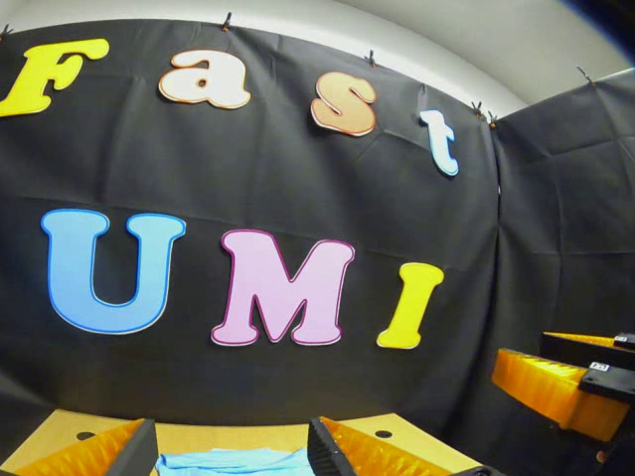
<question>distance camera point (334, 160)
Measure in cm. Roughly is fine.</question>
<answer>Roughly 87 cm</answer>
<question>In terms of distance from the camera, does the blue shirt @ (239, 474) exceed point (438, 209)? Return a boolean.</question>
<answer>False</answer>
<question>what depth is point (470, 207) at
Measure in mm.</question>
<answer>Roughly 1161 mm</answer>
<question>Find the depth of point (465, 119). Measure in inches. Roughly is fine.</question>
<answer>Roughly 46 in</answer>
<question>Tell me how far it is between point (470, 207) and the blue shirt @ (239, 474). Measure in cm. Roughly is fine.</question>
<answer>Roughly 125 cm</answer>
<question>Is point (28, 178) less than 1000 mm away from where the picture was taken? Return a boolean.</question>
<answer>True</answer>
